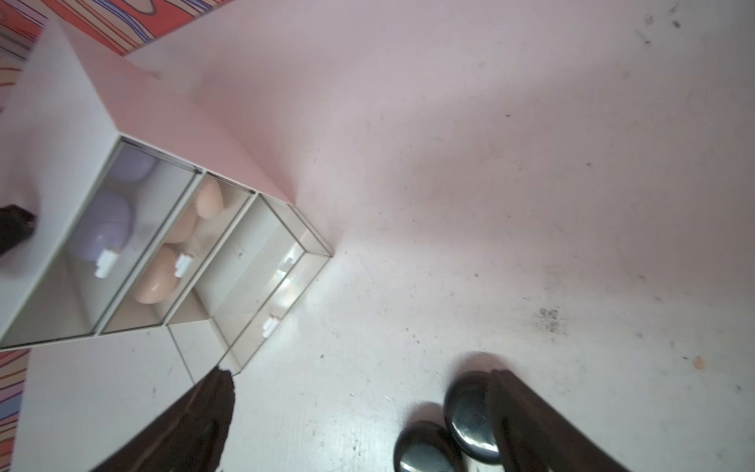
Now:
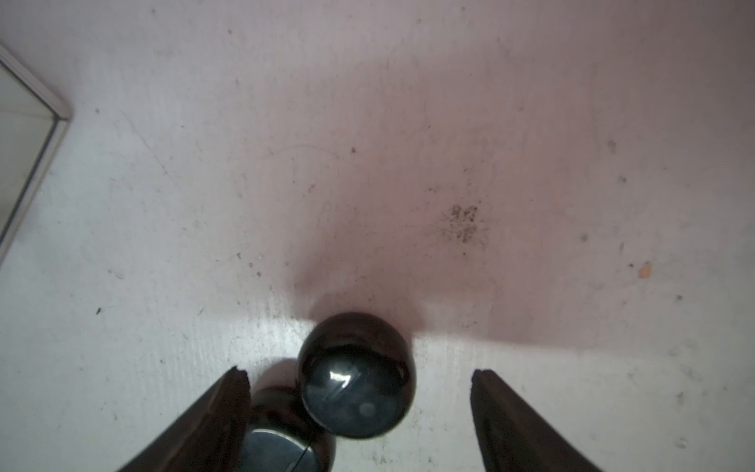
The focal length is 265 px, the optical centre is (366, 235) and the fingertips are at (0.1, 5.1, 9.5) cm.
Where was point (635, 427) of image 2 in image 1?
out of view
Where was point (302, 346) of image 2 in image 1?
[444, 394]
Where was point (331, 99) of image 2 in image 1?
[463, 250]
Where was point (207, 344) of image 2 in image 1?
[381, 385]
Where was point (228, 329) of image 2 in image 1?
[395, 376]
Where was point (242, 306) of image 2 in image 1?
[406, 362]
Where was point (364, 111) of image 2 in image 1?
[481, 255]
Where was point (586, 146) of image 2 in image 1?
[624, 278]
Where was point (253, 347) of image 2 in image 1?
[410, 391]
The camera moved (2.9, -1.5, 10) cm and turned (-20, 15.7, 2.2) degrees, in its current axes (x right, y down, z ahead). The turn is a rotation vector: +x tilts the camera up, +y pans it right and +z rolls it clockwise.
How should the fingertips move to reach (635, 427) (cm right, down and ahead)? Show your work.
In image 1: out of view, so can't triangulate
Depth ~ 11.4 cm
Right of the camera ~ 11.6 cm
Down from the camera ~ 7.7 cm
From the fingertips = (right, down, depth) - fingertips = (11.6, 7.7, 11.4) - (0.1, 5.1, 9.5) = (11.5, 2.6, 1.9) cm
Between the fingers? no
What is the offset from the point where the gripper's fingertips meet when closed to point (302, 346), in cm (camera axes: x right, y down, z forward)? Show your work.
In image 1: (444, 394)
Lens distortion: small, but non-square pixels can throw off triangulation
Depth ~ 10.9 cm
Right of the camera ~ -2.6 cm
Down from the camera ~ 4.2 cm
From the fingertips = (right, down, depth) - fingertips = (-2.6, 4.2, 10.9) - (0.1, 5.1, 9.5) = (-2.7, -0.9, 1.4) cm
Between the fingers? no
